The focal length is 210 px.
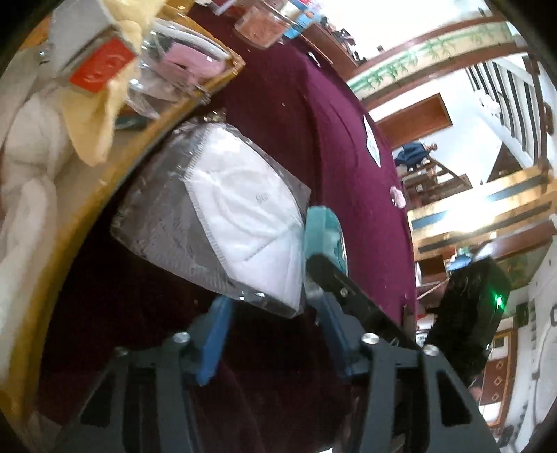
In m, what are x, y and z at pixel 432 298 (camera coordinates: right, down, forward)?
(2.618, 0.973, 2.758)

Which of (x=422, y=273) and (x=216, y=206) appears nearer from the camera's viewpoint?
(x=216, y=206)

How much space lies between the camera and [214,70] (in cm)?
10.1

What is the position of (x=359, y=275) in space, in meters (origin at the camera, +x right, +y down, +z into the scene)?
(0.104, 0.044, 0.248)

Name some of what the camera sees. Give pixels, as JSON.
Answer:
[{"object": "cloth", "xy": [101, 105]}]

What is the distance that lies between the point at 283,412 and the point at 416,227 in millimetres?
2327

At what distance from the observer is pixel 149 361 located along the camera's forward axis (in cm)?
6.1

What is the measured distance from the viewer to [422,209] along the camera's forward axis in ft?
6.383

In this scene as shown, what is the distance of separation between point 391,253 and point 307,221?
0.281 metres

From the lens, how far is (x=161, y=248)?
0.332 feet

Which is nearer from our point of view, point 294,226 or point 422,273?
point 294,226

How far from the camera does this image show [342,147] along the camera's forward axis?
33.9 cm

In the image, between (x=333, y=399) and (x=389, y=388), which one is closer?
(x=389, y=388)

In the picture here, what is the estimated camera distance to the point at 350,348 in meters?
0.071

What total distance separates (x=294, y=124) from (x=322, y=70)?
444 millimetres

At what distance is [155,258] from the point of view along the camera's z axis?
0.321 feet

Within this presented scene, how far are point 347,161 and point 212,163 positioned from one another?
271 mm

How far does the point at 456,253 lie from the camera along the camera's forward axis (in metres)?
1.754
